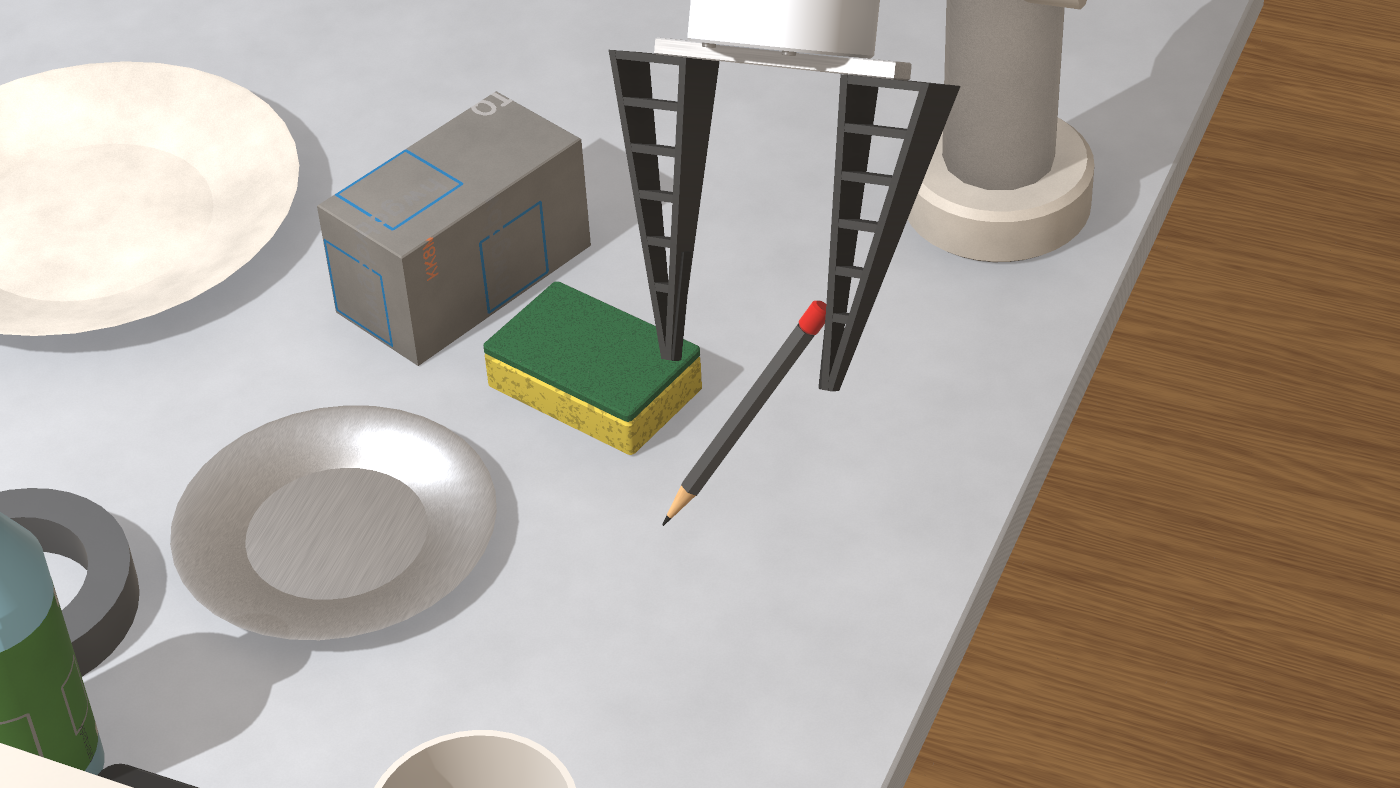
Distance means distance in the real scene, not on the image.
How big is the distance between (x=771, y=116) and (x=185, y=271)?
13.49 inches

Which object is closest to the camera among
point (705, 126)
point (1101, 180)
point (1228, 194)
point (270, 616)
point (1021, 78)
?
point (705, 126)

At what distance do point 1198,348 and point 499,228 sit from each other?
1.40 metres

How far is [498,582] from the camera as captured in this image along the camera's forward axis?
126.2 cm

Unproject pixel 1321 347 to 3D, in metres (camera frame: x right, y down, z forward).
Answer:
(0.616, -0.046, 2.633)

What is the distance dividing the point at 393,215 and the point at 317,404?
0.342ft

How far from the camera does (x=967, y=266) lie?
4.642 ft

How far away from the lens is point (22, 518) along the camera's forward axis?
1.27 metres

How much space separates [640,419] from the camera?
1.31m

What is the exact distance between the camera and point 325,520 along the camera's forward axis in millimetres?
1291

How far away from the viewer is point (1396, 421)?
8.374 ft

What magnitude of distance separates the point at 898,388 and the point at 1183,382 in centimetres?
131.0

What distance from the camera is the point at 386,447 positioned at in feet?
4.32

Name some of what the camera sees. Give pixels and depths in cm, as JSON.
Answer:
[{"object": "pencil", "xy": [750, 406], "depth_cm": 93.2}, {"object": "sponge", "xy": [591, 367], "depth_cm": 132.5}]

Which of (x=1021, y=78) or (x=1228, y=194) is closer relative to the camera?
(x=1021, y=78)

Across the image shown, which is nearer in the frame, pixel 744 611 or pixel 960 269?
pixel 744 611

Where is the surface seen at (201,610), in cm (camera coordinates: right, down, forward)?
(-23.6, 10.2, 125.6)

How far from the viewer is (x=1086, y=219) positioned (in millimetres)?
1429
